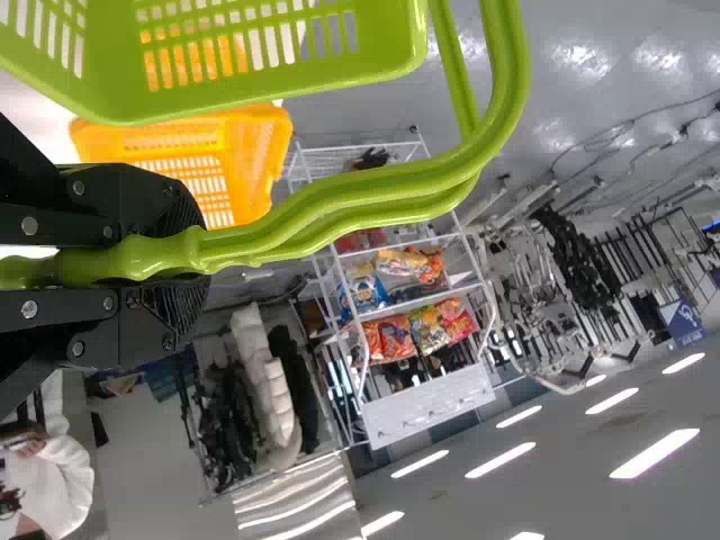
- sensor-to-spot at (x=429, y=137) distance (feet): 8
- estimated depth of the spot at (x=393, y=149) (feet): 8
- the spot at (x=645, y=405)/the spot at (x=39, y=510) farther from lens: spot at (x=645, y=405)
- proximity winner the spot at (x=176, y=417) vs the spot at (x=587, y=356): spot at (x=587, y=356)
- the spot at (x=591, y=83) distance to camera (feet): 9
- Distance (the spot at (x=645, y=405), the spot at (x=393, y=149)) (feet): 20
